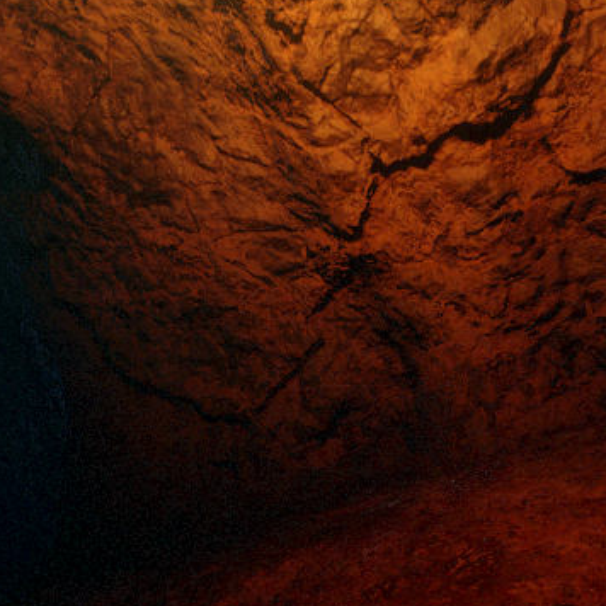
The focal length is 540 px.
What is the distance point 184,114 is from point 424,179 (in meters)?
1.97

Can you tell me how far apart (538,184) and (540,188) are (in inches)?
1.2

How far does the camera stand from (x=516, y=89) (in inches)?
147

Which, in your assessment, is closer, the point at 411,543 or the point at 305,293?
the point at 411,543

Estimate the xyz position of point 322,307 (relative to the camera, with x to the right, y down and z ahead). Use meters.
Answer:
(0.18, 0.07, 4.73)

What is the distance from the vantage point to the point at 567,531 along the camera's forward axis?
2238 millimetres

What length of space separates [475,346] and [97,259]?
3.49 meters

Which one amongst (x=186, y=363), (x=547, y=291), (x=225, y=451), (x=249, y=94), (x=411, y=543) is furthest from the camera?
(x=186, y=363)

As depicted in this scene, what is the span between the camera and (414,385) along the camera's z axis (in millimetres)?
4423

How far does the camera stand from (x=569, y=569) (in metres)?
1.97

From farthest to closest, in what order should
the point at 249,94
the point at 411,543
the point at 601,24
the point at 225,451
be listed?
the point at 225,451 → the point at 249,94 → the point at 601,24 → the point at 411,543

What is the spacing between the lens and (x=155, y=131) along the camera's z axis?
4735 millimetres

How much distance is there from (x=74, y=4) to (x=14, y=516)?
5038 millimetres

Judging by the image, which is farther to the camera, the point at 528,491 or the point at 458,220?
the point at 458,220

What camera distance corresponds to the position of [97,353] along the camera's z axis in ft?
17.5

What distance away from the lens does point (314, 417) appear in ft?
14.8

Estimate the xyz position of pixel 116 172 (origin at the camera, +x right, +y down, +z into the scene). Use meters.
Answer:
(-1.52, -1.02, 4.93)

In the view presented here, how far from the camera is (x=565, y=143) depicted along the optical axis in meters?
3.75

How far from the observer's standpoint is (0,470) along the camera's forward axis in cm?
652

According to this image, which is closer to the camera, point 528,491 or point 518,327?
point 528,491

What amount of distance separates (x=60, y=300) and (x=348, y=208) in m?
3.03

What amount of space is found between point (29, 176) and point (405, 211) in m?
3.45

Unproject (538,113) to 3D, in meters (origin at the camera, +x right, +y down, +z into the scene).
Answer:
(1.57, -1.22, 3.76)
